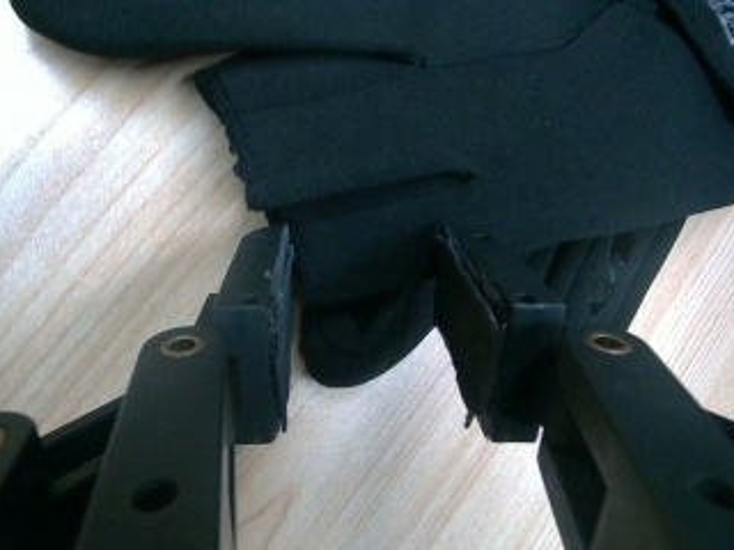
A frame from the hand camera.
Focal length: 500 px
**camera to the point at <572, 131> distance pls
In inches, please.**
Roughly 5.0 in.

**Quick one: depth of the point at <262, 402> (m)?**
Roughly 0.074 m.

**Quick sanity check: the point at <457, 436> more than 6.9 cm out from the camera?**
Yes.

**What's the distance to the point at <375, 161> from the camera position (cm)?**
Roughly 9.9 cm.

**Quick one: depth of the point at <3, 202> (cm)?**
Roughly 9.3 cm.

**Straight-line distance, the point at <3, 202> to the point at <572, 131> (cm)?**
Roughly 12.8 cm.

